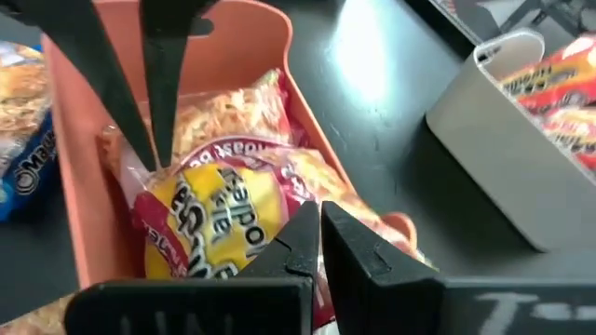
Please report the distance between the lens and the surface at (244, 124).
[A] 13 cm
[B] 26 cm
[C] 18 cm
[C]
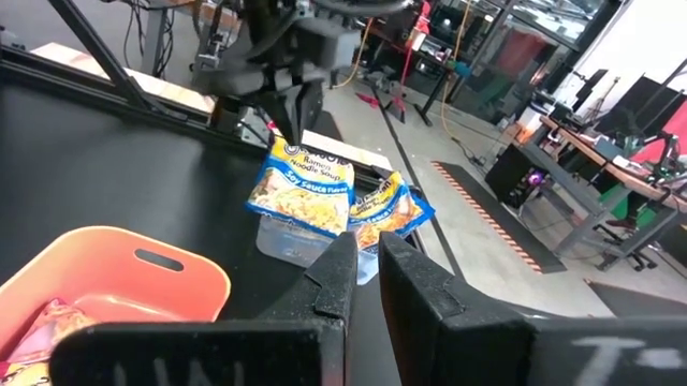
Please report the distance between the lens and the surface at (487, 135).
[A] 967 cm
[B] 479 cm
[B]
